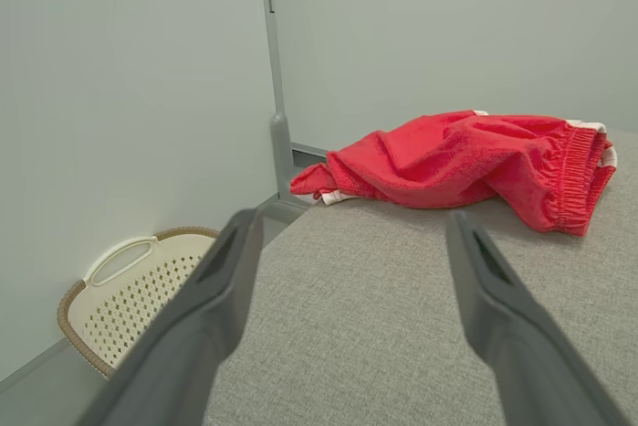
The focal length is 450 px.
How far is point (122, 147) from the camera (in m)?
0.599
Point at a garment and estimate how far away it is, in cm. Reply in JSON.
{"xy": [460, 157], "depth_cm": 30.6}
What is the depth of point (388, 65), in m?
0.917
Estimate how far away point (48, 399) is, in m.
0.603
